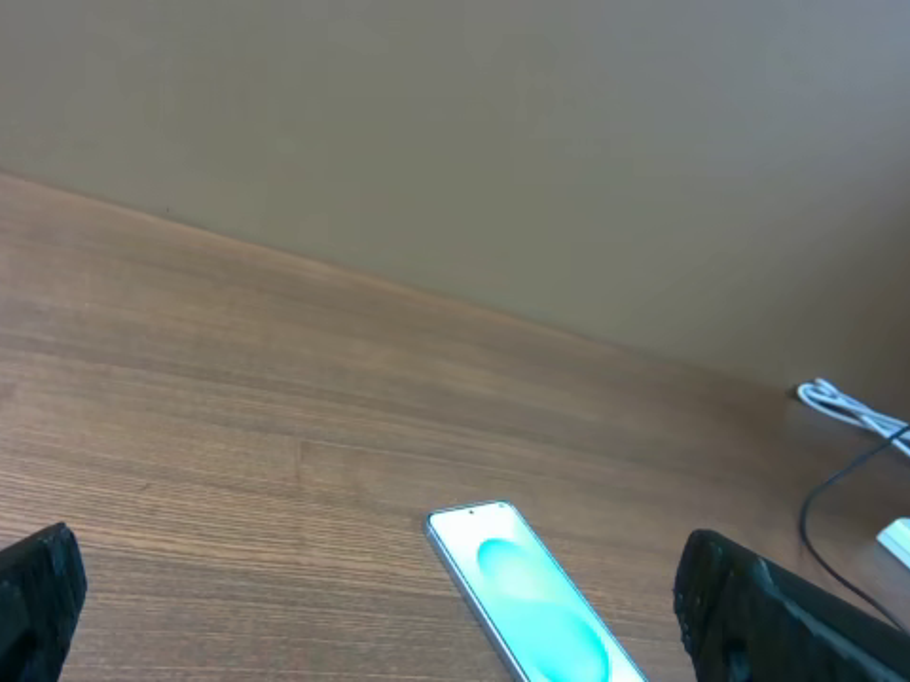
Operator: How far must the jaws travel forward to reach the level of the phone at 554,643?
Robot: Approx. 14.5 centimetres
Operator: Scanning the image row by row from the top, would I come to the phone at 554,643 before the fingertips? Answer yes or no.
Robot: No
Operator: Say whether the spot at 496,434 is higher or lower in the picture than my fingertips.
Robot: Higher
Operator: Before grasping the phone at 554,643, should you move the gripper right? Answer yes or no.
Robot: Yes
